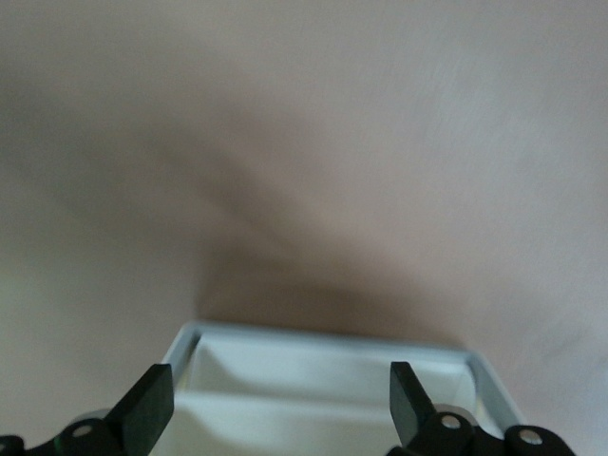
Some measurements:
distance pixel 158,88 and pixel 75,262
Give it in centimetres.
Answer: ~18.2 centimetres
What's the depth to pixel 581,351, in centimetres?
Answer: It's roughly 35.1 centimetres from the lens.
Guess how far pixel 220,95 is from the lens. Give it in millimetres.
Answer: Estimated at 281 millimetres.
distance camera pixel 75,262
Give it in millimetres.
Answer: 340 millimetres from the camera.
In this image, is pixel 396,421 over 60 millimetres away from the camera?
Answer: yes
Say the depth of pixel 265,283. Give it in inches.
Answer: It's 13.4 inches away.
